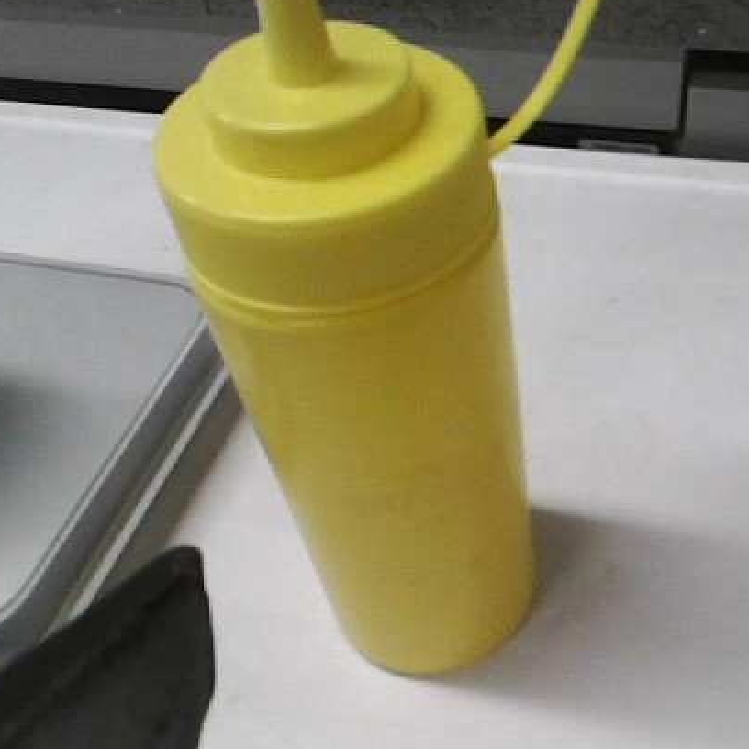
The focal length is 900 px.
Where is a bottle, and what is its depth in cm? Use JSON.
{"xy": [325, 175], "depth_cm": 15.0}
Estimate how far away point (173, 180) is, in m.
0.15
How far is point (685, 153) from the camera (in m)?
0.44
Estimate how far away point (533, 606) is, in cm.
27.4
